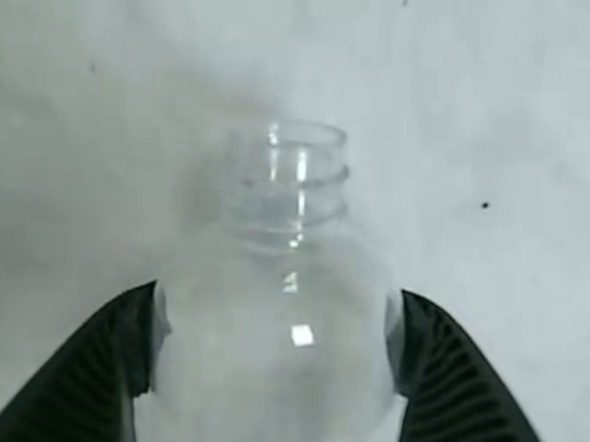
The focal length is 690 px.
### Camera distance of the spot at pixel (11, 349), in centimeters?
Roughly 14.2 centimeters.

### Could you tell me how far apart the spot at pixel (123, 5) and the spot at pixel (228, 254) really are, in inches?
approx 1.9 inches

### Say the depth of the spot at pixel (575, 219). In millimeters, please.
Roughly 129 millimeters.

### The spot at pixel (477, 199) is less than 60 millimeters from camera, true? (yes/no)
No

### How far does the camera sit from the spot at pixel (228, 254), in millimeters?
Around 131 millimeters.

